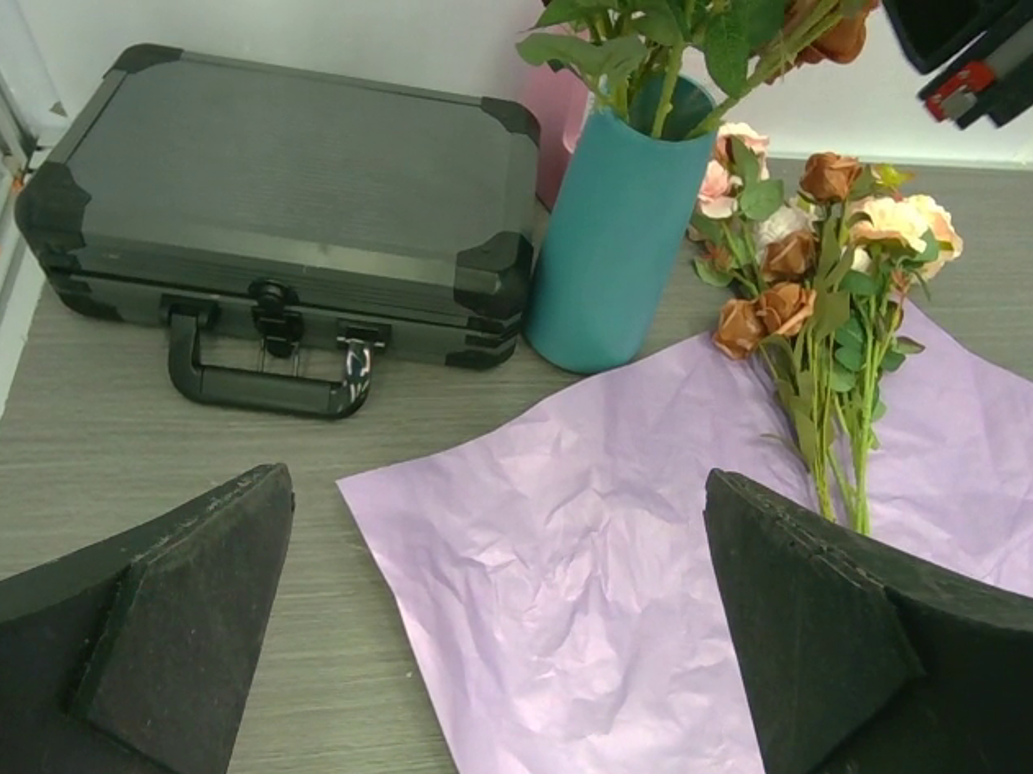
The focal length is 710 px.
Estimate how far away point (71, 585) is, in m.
0.08
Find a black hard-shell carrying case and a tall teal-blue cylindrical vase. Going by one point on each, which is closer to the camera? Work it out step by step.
Black hard-shell carrying case: pixel (280, 205), depth ≈ 46.8 cm
Tall teal-blue cylindrical vase: pixel (627, 197), depth ≈ 41.3 cm
Comparison: 41.3 < 46.8
Closer to the camera: tall teal-blue cylindrical vase
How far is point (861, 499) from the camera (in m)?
0.51
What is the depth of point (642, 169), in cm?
39.6
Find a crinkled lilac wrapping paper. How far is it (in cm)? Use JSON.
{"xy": [536, 535], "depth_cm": 46.9}
